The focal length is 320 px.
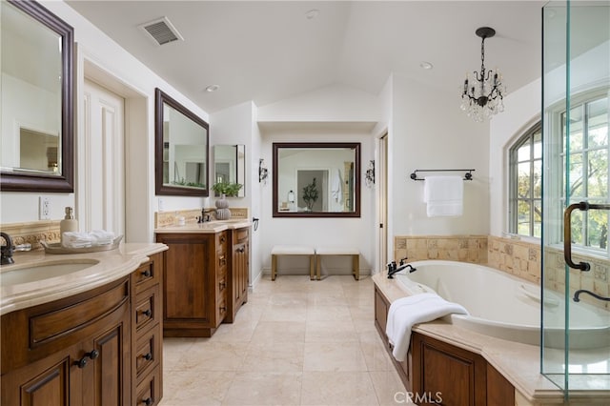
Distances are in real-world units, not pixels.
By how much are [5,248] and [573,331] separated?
227cm

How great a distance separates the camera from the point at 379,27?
2.90 meters

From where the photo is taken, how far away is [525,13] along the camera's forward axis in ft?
7.30

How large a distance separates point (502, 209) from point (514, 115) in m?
0.93

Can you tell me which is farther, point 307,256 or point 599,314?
point 307,256

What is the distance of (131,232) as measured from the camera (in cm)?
259

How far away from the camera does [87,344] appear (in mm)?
1104

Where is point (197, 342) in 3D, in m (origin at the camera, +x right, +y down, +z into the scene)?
(-0.89, 1.16, 2.66)

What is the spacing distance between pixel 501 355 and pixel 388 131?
2.76 m

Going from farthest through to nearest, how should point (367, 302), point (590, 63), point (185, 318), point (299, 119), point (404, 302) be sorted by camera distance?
point (299, 119)
point (367, 302)
point (185, 318)
point (404, 302)
point (590, 63)

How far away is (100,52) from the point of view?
6.71 feet

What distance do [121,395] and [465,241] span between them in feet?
10.9

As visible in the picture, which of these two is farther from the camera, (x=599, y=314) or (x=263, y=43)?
(x=263, y=43)

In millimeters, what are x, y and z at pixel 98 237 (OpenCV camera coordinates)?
(-999, 168, 1551)

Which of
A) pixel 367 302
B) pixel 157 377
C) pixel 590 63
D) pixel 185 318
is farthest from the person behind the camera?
pixel 367 302

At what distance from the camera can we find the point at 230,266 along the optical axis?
3045 mm

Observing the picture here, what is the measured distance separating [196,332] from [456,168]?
3076 mm

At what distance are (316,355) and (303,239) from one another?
2.70 meters

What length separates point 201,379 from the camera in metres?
2.10

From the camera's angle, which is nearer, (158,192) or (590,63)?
(590,63)

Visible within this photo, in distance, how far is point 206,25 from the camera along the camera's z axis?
7.81 ft

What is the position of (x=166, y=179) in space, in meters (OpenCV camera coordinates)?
(-1.25, -0.21, 2.88)

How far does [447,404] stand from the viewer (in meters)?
1.73
